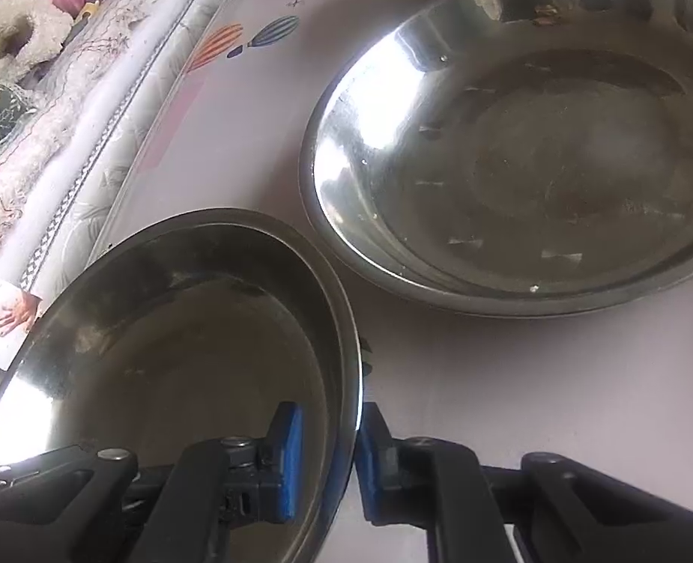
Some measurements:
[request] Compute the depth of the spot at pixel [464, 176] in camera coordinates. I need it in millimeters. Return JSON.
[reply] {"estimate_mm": 221}
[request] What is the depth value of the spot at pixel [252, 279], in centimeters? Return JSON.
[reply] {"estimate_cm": 19.7}
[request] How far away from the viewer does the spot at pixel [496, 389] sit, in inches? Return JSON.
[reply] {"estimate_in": 6.6}
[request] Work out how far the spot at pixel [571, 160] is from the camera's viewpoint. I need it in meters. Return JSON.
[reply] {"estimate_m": 0.201}
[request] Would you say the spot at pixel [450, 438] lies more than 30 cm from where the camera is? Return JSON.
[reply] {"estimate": false}
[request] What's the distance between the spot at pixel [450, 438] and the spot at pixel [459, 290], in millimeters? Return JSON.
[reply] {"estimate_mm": 46}
